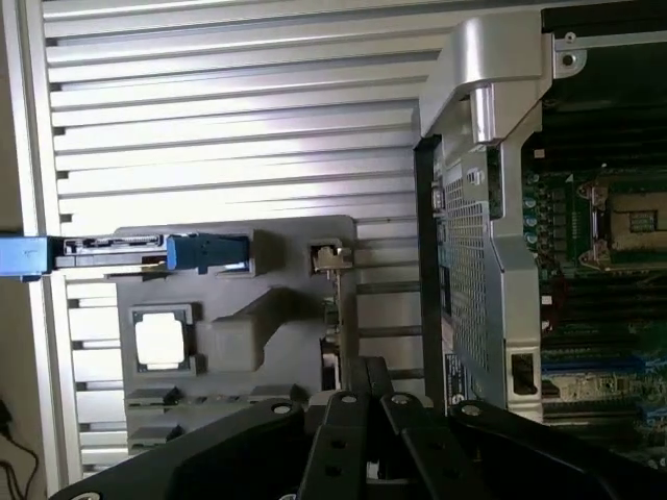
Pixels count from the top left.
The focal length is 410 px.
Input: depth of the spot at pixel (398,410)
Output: Approx. 4.2 in
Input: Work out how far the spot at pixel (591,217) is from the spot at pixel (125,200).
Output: Approx. 15.8 in
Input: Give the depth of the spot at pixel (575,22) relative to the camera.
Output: Approx. 7.2 in
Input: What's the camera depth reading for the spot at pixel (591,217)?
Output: Approx. 13.0 in
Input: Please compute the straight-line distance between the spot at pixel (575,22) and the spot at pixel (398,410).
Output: Approx. 7.4 in
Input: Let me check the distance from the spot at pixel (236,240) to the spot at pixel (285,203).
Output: Approx. 3.0 in
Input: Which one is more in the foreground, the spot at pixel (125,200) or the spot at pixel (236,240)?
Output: The spot at pixel (236,240)
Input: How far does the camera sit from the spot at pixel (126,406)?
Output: Approx. 13.8 in
